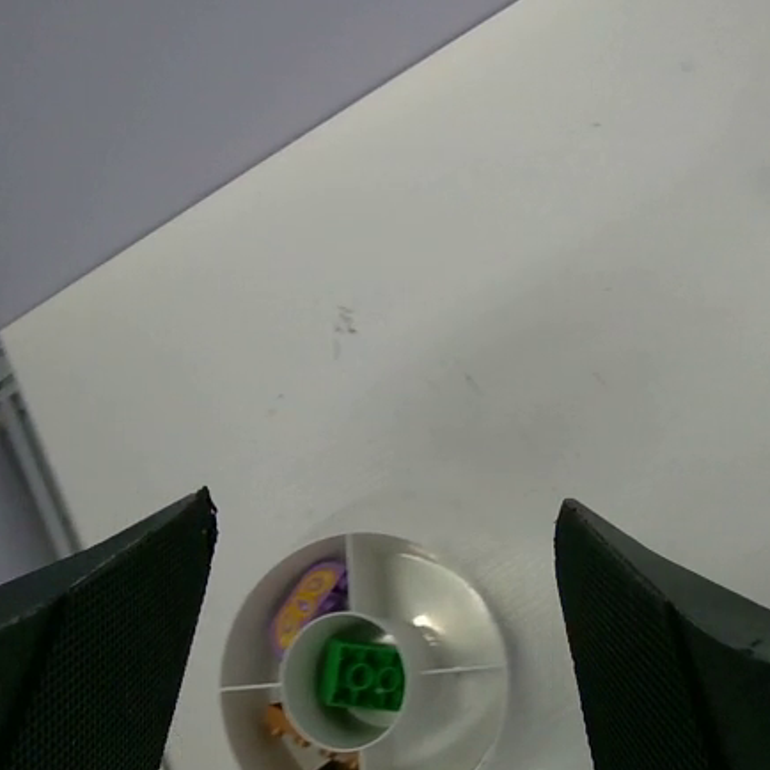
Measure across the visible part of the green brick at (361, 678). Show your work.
Real span ≈ 3.8 cm
Edges: (355, 712), (368, 640)
Span in pixels = √((368 - 355)² + (712 - 640)²) = 73 px
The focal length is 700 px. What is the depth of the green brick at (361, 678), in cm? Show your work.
Depth = focal length × real span / span in pixels = 700 × 3.8 / 73 = 36.4 cm
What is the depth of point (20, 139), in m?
0.455
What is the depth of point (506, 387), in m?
0.475
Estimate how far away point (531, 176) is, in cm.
52.2
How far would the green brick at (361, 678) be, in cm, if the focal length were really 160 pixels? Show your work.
Depth = focal length × real span / span in pixels = 160 × 3.8 / 73 = 8.3 cm
